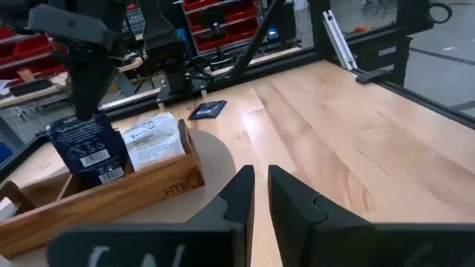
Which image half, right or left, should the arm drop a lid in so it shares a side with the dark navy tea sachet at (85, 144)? left
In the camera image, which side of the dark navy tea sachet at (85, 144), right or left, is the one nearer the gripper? right
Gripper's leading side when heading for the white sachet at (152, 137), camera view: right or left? left
